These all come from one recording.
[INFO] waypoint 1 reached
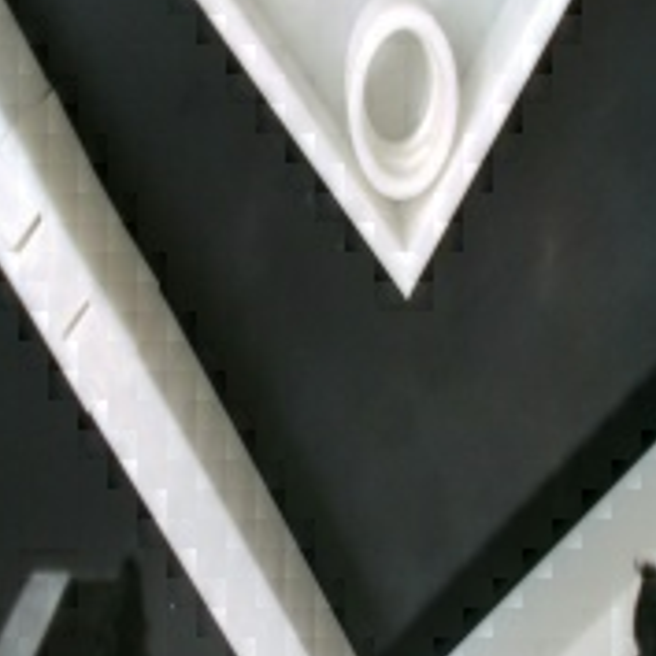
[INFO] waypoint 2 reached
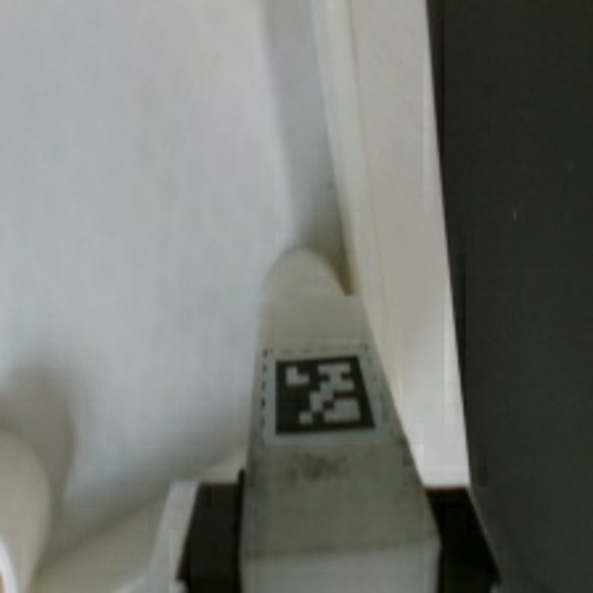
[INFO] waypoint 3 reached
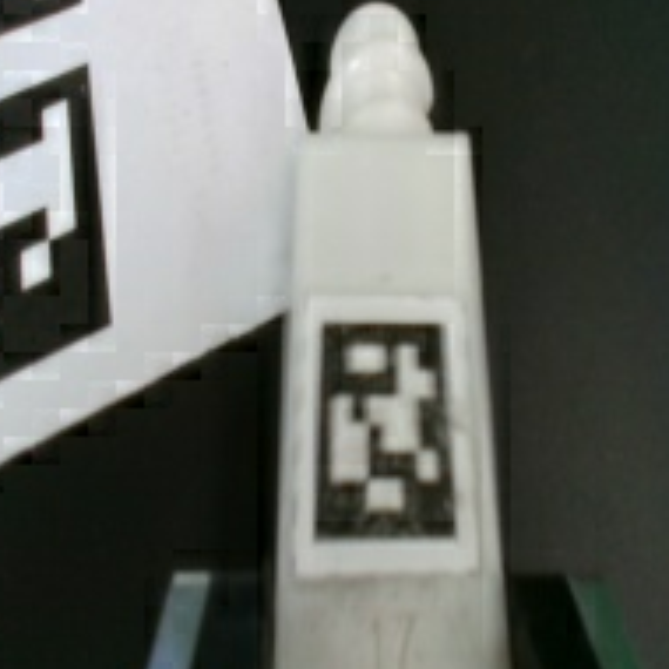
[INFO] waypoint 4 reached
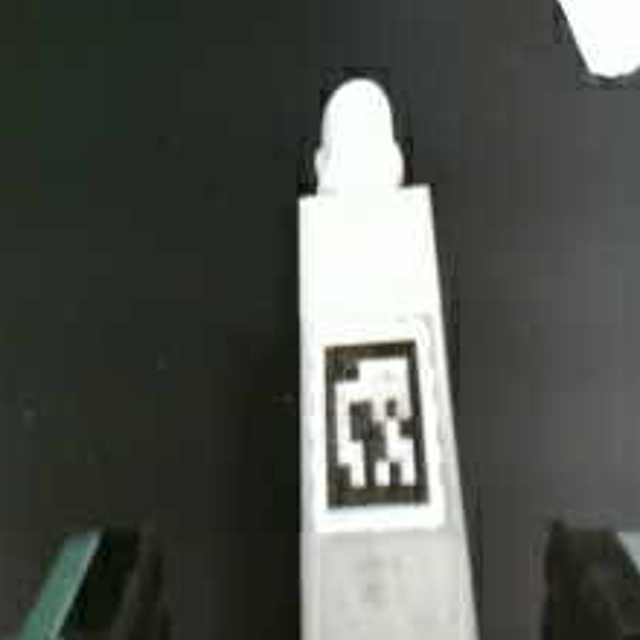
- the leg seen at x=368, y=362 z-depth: 9.7 cm.
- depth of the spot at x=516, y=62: 15.7 cm.
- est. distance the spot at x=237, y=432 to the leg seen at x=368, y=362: 4.6 cm.
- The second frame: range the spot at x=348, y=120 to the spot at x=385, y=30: 1.7 cm.
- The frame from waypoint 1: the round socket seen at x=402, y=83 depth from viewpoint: 19.4 cm.
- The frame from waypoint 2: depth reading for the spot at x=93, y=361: 14.7 cm.
